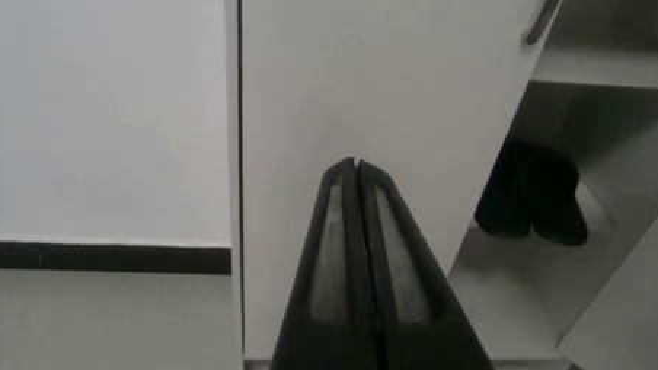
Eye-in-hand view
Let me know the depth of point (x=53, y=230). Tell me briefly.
Roughly 84.9 centimeters.
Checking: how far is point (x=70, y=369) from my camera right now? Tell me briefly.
Maybe 77.3 centimeters.
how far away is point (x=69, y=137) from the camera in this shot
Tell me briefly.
Close to 73.4 centimeters.
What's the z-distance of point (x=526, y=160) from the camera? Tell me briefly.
About 69.5 centimeters from the camera.
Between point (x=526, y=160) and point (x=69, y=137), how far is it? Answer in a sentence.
The distance is about 69.2 centimeters.
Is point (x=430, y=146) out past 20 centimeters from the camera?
yes
